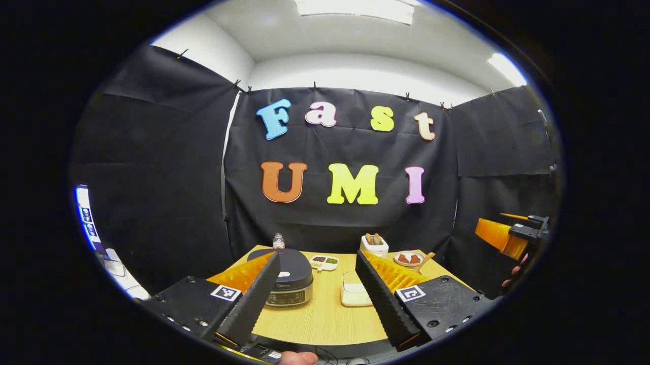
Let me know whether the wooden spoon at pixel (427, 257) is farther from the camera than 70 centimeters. No.
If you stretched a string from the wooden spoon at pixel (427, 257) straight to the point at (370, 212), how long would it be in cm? About 56.0 centimeters.
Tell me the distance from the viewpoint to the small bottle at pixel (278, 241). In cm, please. About 71.8 centimeters.
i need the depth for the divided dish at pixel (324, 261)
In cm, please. About 76.2 centimeters.
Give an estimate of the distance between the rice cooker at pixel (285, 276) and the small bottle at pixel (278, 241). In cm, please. About 36.8 centimeters.
